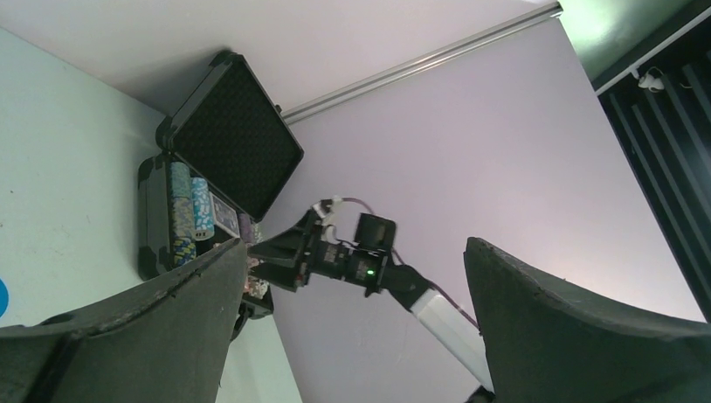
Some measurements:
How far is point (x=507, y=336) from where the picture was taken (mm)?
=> 105 millimetres
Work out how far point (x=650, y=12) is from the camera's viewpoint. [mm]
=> 1774 millimetres
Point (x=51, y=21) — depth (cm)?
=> 46 centimetres
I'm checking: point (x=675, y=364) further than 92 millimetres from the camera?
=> no
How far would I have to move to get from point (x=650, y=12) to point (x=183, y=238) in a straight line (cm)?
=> 229 centimetres
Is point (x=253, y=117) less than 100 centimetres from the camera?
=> yes
